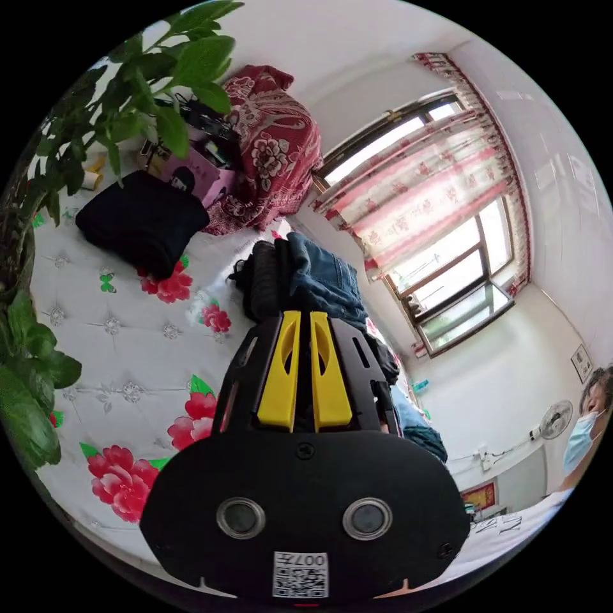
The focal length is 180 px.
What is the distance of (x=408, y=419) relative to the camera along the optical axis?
1227 mm

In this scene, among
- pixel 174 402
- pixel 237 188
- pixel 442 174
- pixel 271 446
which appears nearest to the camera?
pixel 271 446

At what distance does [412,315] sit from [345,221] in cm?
197.0

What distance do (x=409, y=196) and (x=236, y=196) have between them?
1.858 meters

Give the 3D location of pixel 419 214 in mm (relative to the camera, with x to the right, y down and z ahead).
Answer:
(1308, -1144, 1692)

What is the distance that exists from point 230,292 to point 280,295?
221mm

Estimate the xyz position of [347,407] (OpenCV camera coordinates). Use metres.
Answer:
(0.015, 0.038, 0.065)

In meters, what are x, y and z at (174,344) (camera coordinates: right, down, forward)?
(-0.348, 0.084, 0.383)

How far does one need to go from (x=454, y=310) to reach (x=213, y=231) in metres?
3.489

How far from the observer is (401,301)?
2.614 metres

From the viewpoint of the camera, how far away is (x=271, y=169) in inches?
24.38

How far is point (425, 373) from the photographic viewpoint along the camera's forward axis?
2.540 meters

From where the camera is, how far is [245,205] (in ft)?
2.530

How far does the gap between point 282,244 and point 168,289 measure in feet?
1.475

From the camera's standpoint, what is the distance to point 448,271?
2.264 meters

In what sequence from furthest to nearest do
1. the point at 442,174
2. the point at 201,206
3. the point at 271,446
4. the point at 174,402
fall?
the point at 442,174
the point at 201,206
the point at 174,402
the point at 271,446

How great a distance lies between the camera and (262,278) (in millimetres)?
613

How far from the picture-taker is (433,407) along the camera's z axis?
6.931 ft

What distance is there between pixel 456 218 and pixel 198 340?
8.969 ft

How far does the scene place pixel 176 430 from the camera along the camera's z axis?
10.82 inches

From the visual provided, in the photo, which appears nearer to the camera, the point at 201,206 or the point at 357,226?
the point at 201,206

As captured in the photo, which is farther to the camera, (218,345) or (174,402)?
(218,345)

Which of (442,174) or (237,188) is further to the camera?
(442,174)
